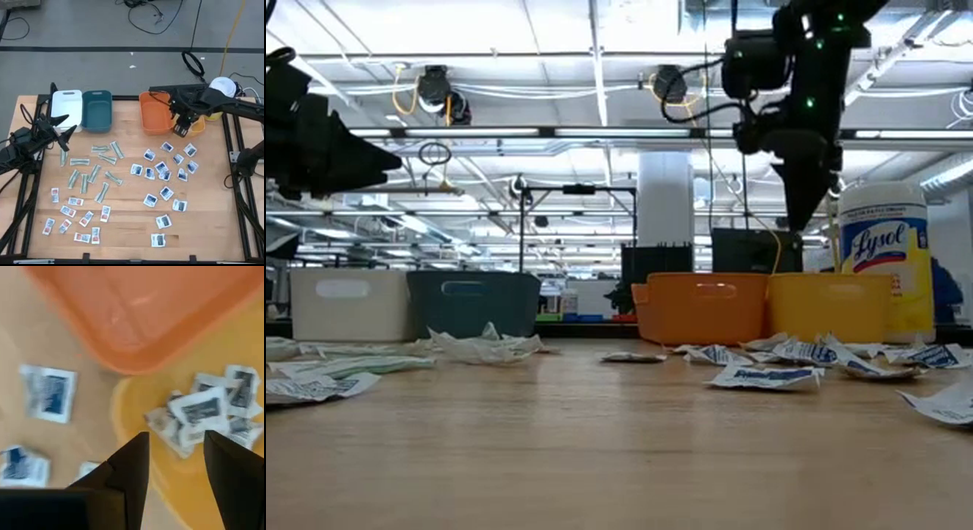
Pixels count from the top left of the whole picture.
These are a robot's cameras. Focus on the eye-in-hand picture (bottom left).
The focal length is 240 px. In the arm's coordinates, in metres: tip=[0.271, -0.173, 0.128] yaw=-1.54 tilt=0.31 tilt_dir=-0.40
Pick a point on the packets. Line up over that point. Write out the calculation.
Packets: pixel (205, 410)
Spot straight below the gripper: (147, 408)
Gap right in the picture ≈ 0.052 m
Gap up in the picture ≈ 0.000 m
Picture right, in the arm's axes = (cos(yaw), sin(yaw)) = (cos(-1.54), sin(-1.54)) = (0.031, -1.000)
Picture up, in the arm's axes = (-sin(yaw), cos(yaw)) = (1.000, 0.031)
Move = gap right * picture right + gap up * picture up = 0.052 * (0.031, -1.000) + 0.000 * (1.000, 0.031) = (0.002, -0.052) m
New position = tip + move = (0.271, -0.173) + (0.002, -0.052) = (0.273, -0.225) m
Length of the move = sqrt(0.002^2 + (-0.052)^2) = 0.052 m
Lined up before moving (within 0.02 m)? 0.052 >= 0.02, so no
